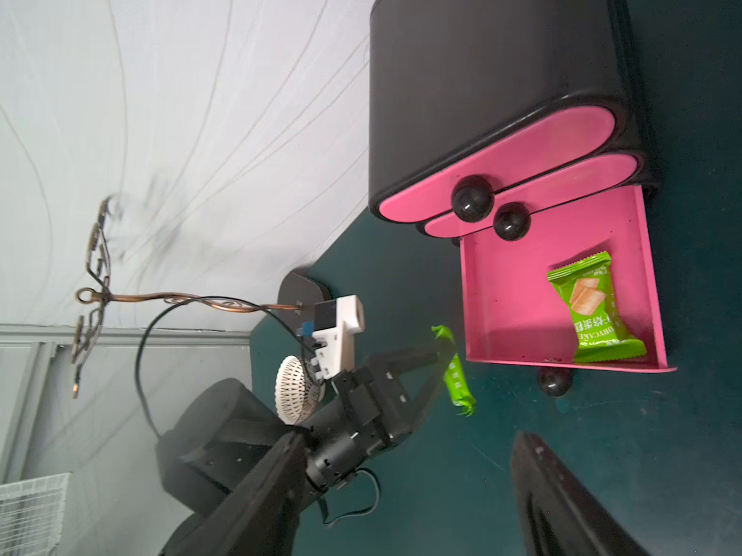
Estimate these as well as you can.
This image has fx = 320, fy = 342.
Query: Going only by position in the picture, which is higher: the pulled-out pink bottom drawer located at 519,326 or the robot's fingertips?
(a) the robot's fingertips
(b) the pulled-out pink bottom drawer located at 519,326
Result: b
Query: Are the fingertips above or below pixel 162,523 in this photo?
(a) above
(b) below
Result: a
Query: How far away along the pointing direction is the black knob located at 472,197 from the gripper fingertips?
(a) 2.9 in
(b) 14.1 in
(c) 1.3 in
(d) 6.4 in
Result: d
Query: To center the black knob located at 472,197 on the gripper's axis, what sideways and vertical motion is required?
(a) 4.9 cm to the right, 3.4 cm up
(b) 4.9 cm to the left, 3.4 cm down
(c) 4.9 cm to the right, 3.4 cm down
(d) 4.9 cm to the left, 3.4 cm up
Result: a
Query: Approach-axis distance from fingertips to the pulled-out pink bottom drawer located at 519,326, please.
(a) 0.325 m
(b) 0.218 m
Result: b
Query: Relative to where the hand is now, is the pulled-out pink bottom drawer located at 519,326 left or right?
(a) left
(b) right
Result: b
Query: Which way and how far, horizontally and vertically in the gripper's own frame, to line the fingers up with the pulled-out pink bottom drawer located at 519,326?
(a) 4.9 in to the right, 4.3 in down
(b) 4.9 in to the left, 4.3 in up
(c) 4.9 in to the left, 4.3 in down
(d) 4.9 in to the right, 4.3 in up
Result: a
